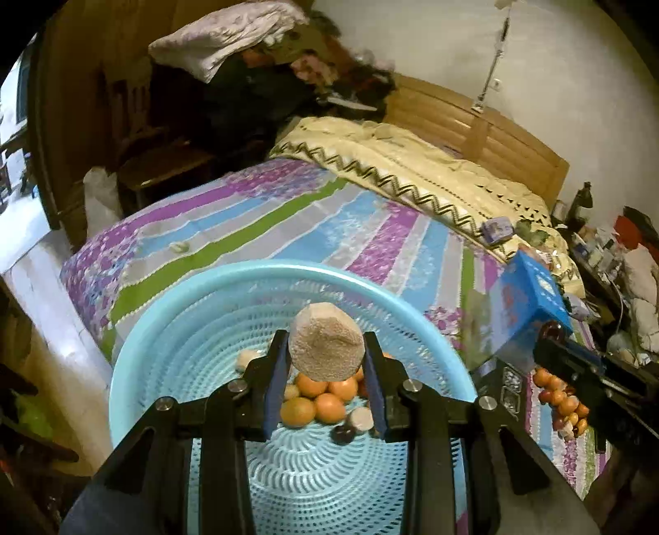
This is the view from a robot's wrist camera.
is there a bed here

Yes

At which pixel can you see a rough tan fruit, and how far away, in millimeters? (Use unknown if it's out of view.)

(326, 342), 100 millimeters

